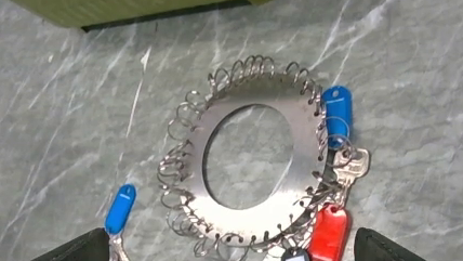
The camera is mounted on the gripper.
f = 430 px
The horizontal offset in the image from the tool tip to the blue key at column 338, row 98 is seven centimetres to the right.
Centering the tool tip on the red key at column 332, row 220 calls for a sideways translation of six centimetres to the right.
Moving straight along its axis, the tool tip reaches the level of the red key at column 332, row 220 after eight centimetres.
